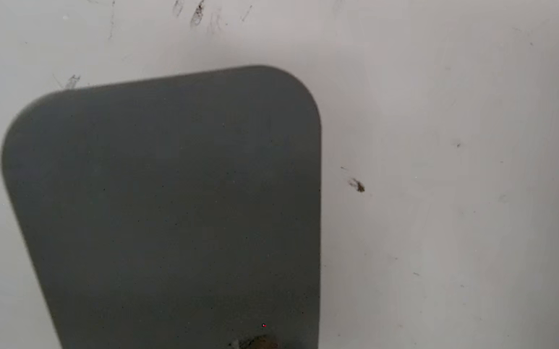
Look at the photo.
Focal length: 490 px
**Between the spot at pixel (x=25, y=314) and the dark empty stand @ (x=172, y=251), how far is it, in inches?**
Roughly 3.4 in in a straight line.

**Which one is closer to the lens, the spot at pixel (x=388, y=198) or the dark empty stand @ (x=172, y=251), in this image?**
I'd say the dark empty stand @ (x=172, y=251).

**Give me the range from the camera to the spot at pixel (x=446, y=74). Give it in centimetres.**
Its depth is about 22.6 cm.

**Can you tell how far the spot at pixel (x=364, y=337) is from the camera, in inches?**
Roughly 7.1 in from the viewpoint.

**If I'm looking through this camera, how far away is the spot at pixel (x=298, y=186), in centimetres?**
11.8 cm from the camera.

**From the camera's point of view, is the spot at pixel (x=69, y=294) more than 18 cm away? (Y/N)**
N

